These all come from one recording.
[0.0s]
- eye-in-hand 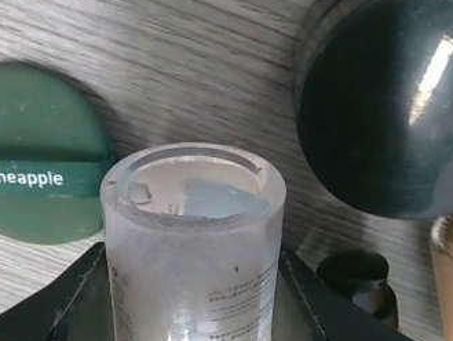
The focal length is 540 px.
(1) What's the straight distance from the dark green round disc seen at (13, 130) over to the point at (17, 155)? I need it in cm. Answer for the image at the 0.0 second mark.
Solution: 0.6 centimetres.
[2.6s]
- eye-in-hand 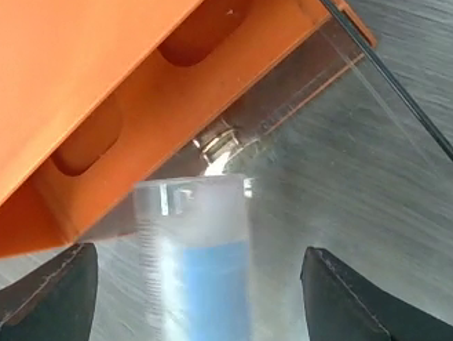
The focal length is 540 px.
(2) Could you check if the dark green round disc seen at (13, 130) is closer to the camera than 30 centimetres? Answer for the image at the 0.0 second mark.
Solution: Yep.
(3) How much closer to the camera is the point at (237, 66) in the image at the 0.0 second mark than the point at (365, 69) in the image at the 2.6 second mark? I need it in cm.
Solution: 14.0 centimetres.
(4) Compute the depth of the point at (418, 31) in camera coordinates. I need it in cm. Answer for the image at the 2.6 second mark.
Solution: 25.7 centimetres.
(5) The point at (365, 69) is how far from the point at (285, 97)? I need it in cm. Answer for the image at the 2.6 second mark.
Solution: 4.1 centimetres.
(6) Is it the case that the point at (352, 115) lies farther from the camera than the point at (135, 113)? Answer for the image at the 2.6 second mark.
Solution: Yep.
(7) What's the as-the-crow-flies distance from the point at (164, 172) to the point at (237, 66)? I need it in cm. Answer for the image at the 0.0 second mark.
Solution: 3.0 centimetres.
